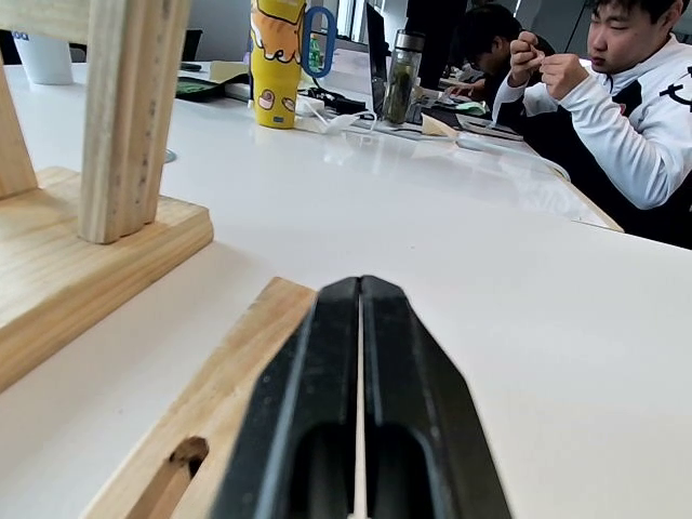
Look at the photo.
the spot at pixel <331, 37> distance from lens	53.4 cm.
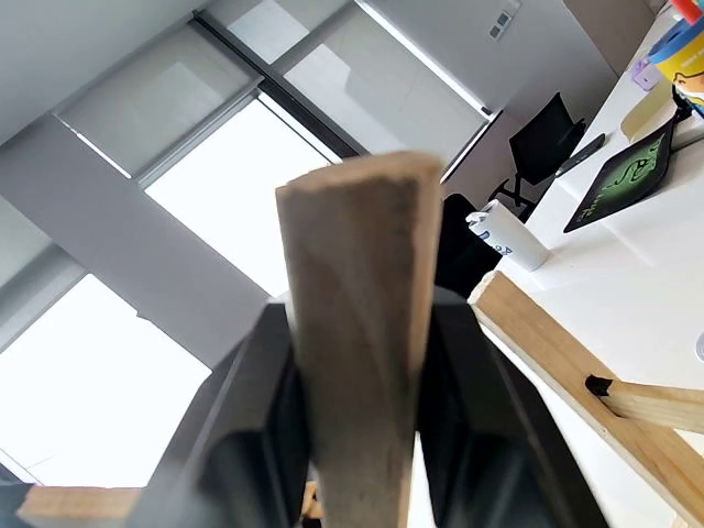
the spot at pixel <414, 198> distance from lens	5.4 cm.
